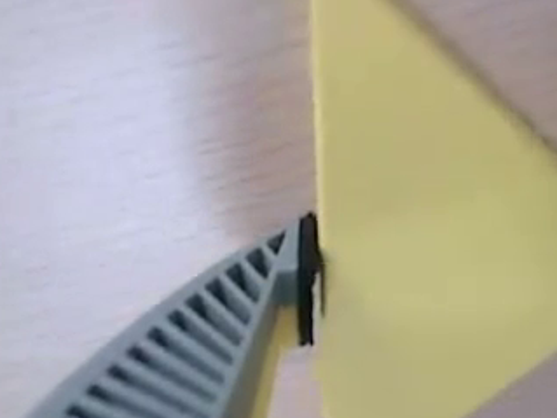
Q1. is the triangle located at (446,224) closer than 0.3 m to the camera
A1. yes

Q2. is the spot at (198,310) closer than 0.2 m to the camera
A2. yes

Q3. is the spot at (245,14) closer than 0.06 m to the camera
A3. no

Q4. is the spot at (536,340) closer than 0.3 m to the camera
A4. yes

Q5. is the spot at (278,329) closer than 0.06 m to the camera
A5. no

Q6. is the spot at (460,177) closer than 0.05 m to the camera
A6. no

